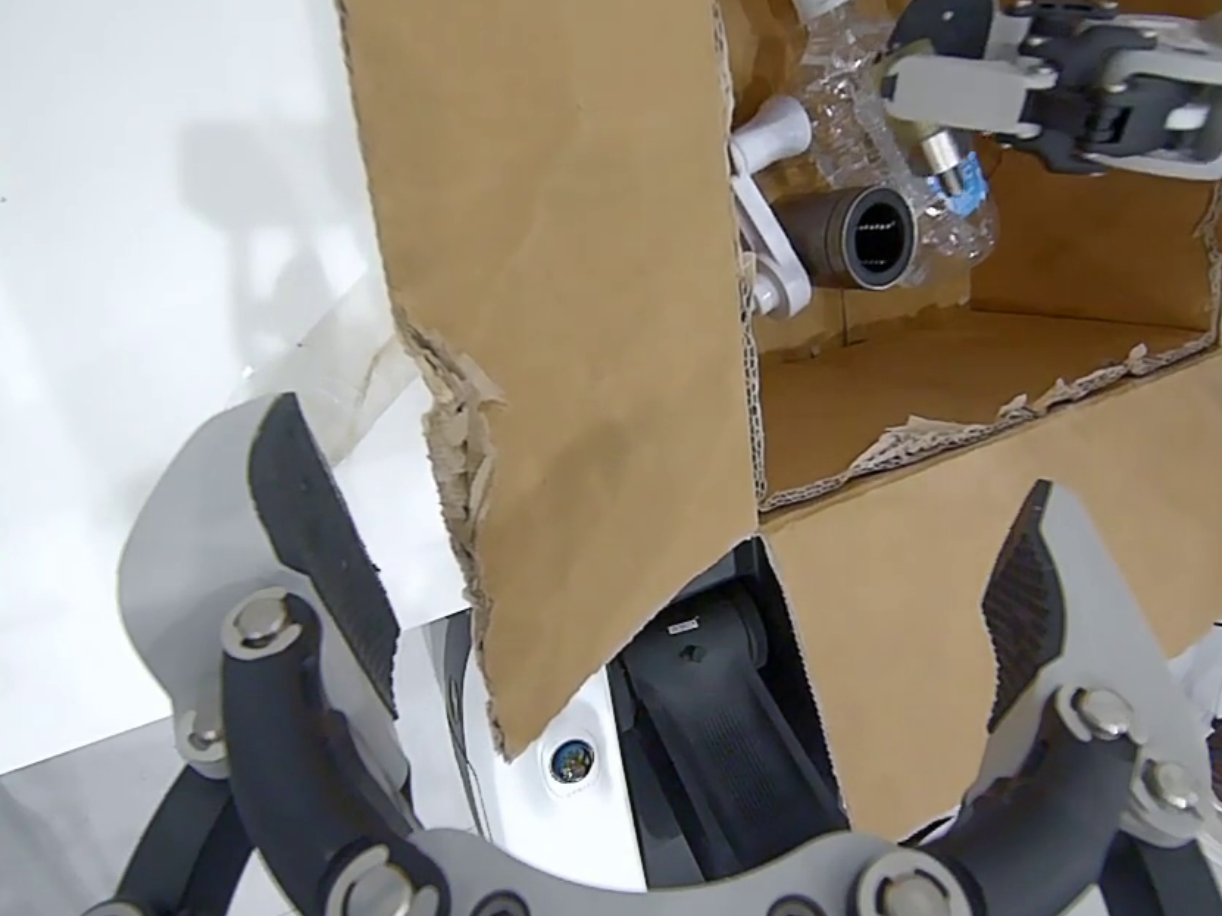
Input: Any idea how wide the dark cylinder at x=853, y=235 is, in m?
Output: 0.057 metres
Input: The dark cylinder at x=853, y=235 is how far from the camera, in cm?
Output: 33.0 centimetres
